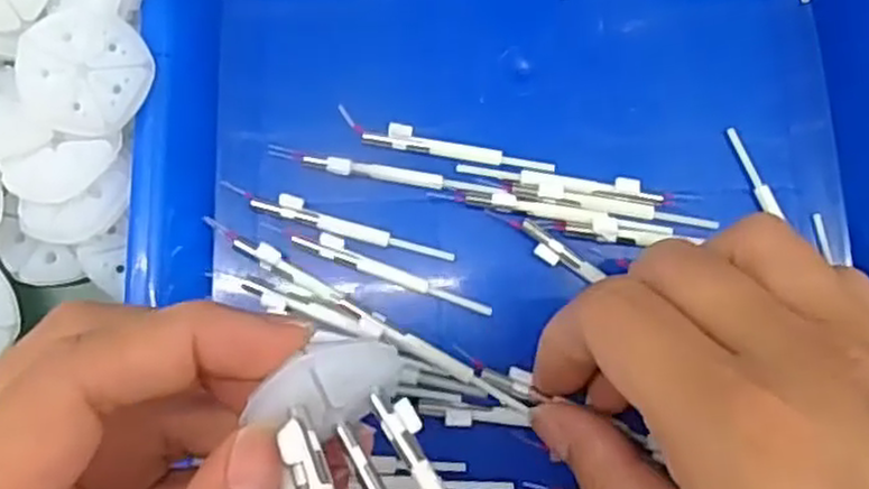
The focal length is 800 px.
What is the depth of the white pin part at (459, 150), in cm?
26.7
